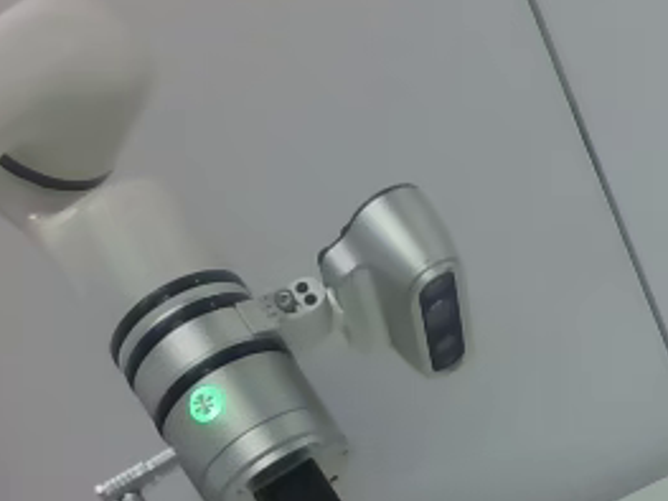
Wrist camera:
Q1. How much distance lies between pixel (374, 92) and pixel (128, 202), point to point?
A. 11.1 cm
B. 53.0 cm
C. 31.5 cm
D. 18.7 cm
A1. C.

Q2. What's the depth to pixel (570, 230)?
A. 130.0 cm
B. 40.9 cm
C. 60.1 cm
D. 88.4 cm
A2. D.

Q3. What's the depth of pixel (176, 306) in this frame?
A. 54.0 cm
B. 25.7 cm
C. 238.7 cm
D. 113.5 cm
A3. A.

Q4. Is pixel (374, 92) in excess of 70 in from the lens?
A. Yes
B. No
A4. B.

